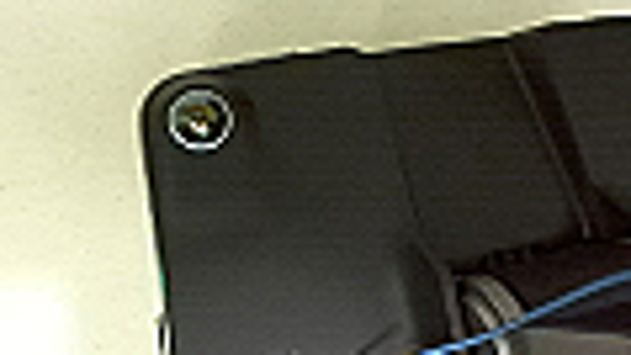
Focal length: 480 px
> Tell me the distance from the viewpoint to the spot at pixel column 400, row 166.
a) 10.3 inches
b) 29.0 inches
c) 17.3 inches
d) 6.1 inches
c
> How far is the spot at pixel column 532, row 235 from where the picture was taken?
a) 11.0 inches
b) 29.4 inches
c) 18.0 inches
c
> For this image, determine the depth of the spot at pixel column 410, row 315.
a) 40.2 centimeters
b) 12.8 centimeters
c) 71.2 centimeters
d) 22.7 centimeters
a
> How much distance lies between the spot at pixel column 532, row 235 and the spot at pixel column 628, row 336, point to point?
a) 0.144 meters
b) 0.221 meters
b
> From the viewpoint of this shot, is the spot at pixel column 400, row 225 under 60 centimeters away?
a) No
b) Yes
b
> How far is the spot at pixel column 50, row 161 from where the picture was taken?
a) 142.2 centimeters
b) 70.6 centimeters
b
